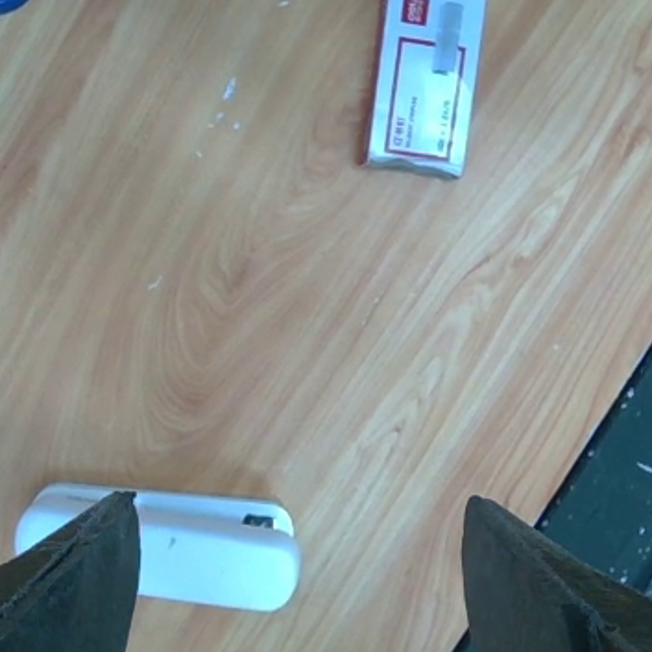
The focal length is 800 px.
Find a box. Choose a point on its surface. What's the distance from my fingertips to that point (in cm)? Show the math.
Where the fingertips would meet: at (298, 511), depth: about 14.9 cm
Box: at (425, 78), depth: about 30.5 cm
Forward = object depth - fingertip depth = 30.5 - 14.9 = 15.6 cm
Right of the fingertips: about 4.7 cm
Down from the fingertips: about -14.8 cm
Straight-line distance = sqrt(forward^2 + right^2 + down^2) = sqrt(15.6^2 + 4.7^2 + (-14.8)^2) = 22.0 cm
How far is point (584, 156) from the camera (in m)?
0.334
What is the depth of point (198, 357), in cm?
32.5
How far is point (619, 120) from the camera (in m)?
0.334
